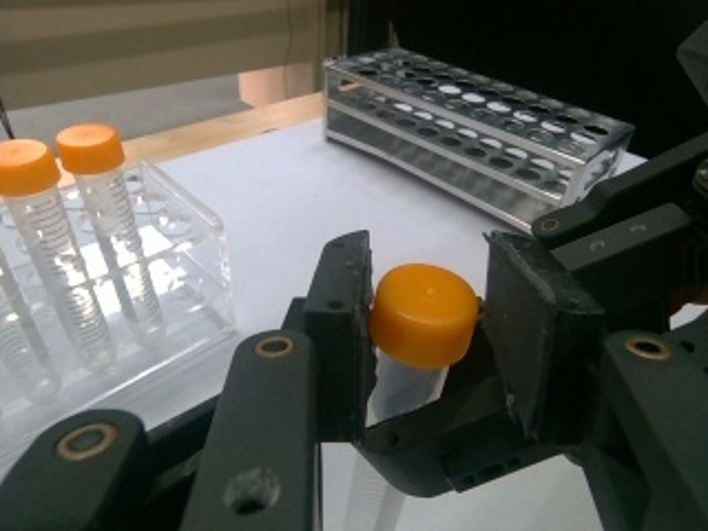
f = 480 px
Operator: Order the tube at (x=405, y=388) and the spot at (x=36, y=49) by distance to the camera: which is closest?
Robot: tube at (x=405, y=388)
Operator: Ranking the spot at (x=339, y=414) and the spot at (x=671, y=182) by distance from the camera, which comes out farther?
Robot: spot at (x=671, y=182)
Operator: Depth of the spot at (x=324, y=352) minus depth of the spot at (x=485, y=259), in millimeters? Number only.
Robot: -258
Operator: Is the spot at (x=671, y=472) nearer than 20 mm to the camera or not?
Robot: No.
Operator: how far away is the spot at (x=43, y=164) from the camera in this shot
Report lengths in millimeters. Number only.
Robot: 167
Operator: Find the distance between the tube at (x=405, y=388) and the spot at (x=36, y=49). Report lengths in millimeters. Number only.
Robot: 1529
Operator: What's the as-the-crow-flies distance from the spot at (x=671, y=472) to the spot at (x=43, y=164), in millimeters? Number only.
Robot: 190
